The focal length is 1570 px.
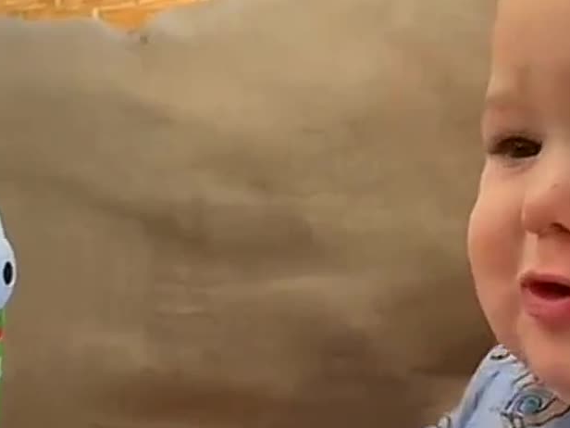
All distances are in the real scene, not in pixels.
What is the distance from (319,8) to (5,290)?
1.11ft

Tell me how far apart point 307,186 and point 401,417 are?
0.38 feet

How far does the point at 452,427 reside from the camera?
0.64 m

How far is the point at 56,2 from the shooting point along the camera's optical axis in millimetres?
808

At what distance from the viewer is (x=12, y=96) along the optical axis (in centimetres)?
75

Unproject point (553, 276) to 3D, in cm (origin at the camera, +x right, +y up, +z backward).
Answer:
(9, -2, -53)

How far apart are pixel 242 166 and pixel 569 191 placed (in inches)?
10.0

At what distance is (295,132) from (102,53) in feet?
0.34

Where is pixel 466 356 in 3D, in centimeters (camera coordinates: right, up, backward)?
(8, -6, -70)

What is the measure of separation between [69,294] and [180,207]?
0.07 m

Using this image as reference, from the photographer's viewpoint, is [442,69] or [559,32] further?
[442,69]

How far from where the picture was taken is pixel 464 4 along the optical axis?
0.71m

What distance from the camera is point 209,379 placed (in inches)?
29.0

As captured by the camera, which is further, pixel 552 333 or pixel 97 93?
pixel 97 93

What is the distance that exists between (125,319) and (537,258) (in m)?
0.26

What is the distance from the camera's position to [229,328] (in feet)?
2.43

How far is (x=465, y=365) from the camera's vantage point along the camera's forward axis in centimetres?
71

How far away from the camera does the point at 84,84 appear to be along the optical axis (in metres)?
0.76

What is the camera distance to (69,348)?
726 millimetres

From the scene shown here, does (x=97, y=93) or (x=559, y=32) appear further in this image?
(x=97, y=93)

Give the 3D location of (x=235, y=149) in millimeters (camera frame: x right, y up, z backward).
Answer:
(-24, 31, -752)
